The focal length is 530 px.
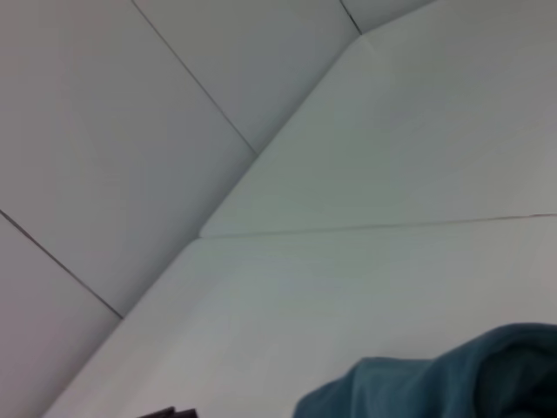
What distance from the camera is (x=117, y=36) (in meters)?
0.867

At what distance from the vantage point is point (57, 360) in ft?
2.661

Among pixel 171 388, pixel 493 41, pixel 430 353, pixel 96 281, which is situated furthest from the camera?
pixel 96 281

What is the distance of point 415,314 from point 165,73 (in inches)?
26.12

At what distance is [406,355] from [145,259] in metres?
0.592

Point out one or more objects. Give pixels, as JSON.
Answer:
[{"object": "shirt", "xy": [444, 384]}]

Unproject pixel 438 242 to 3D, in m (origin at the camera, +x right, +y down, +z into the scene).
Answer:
(0.139, 0.028, 0.476)

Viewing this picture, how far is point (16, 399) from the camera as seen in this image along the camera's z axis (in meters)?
0.778

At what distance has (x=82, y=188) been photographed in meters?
0.836

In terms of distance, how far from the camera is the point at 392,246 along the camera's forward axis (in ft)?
1.683

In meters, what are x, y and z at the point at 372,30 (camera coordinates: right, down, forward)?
(0.190, -0.385, 1.128)

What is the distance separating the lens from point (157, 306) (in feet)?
2.582

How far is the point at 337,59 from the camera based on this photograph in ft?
3.719

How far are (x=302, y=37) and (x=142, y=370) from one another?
727 mm

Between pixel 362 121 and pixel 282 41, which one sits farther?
pixel 282 41

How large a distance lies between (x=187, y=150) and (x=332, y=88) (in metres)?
0.301

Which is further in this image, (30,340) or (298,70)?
(298,70)

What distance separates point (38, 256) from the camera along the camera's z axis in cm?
79.9
